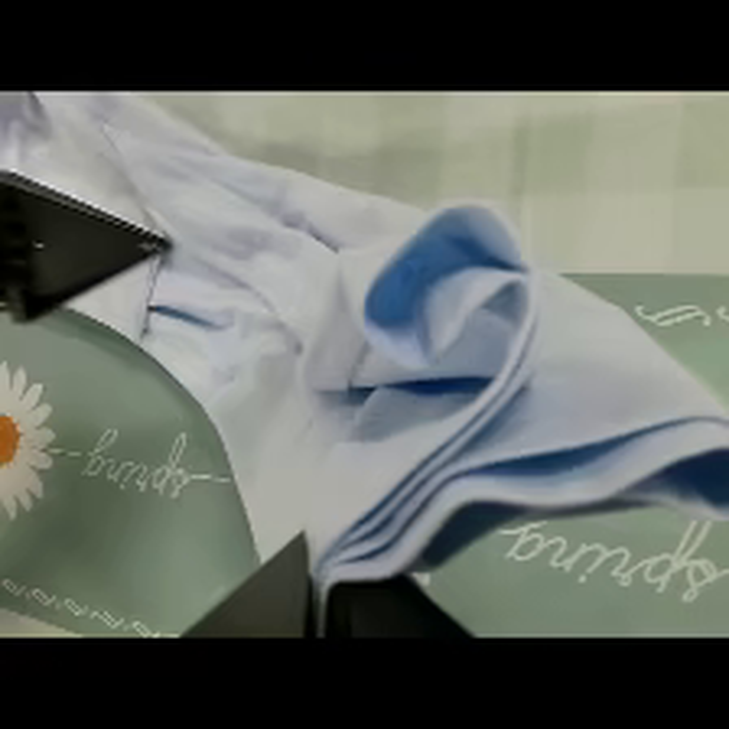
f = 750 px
From the viewpoint of this photo, the surface at (668, 239) is 353 mm away.
The vector from the surface at (668, 239) to the surface at (551, 248) has a length of 54 mm.
Of the surface at (694, 226) and the surface at (453, 164), the lower depth value goes to the surface at (694, 226).
The z-distance from the camera to the surface at (551, 248) is 381 mm.
The nearer to the camera, of the surface at (281, 564) and the surface at (707, 320), is the surface at (281, 564).
In the real scene, the surface at (707, 320) and the surface at (707, 551) are separated by 107 mm, point to point.
